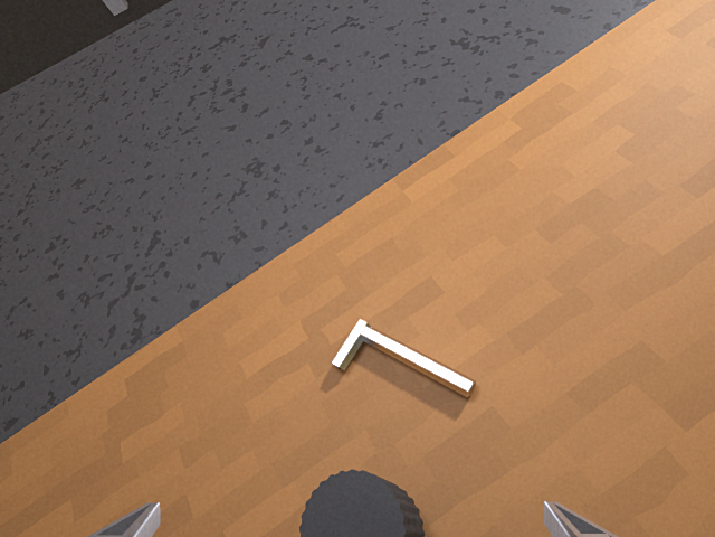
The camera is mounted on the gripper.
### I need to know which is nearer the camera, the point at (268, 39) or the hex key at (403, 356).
The hex key at (403, 356)

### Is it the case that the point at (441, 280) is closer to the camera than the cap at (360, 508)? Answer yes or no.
No

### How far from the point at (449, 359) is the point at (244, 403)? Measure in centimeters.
Roughly 8.4 cm

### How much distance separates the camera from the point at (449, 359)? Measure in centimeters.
Roughly 17.1 cm

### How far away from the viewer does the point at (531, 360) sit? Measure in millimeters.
Roughly 162 mm

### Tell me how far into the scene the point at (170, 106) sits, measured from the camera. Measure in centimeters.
Roughly 31.8 cm

